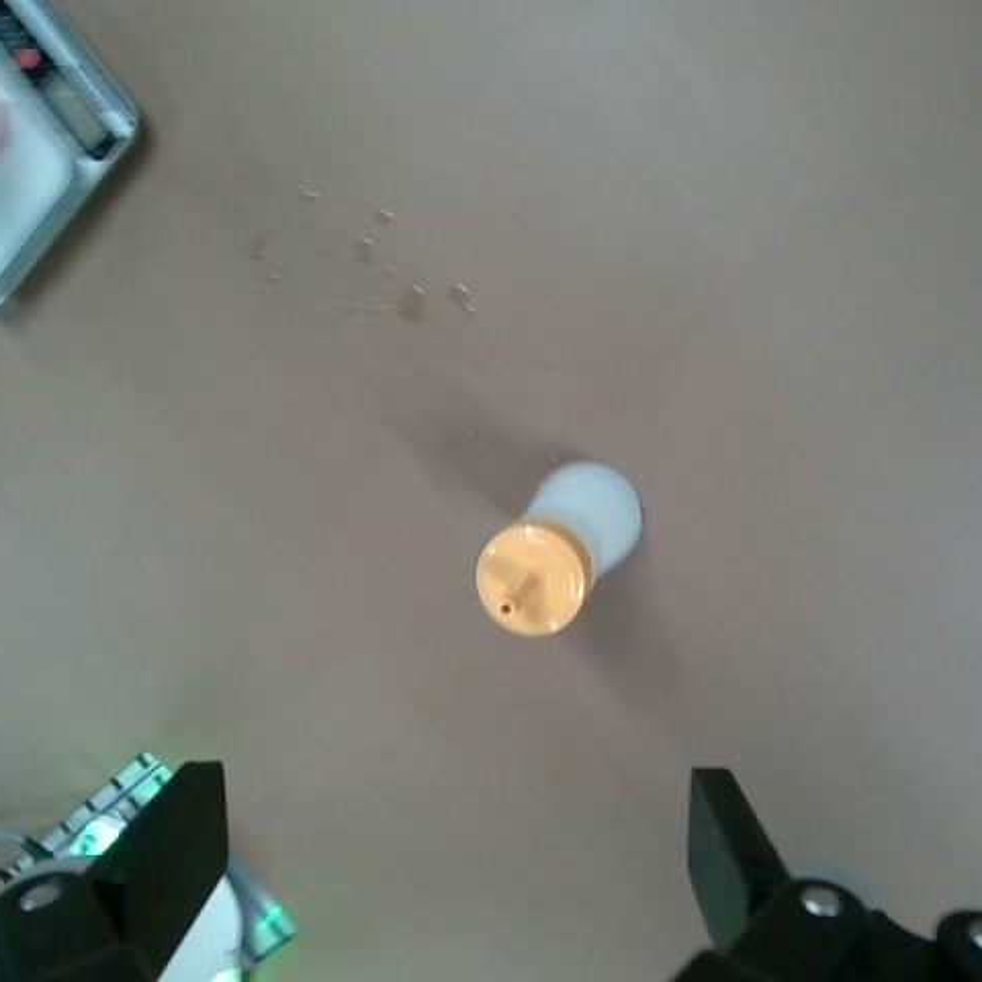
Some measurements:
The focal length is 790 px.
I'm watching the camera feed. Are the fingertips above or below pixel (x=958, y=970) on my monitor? In the image, the fingertips are above pixel (x=958, y=970).
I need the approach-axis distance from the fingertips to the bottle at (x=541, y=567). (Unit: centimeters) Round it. Still 21 centimeters.
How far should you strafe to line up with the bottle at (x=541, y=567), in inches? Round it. Looks like 1 inch to the right.
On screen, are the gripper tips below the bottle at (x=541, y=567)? Yes.
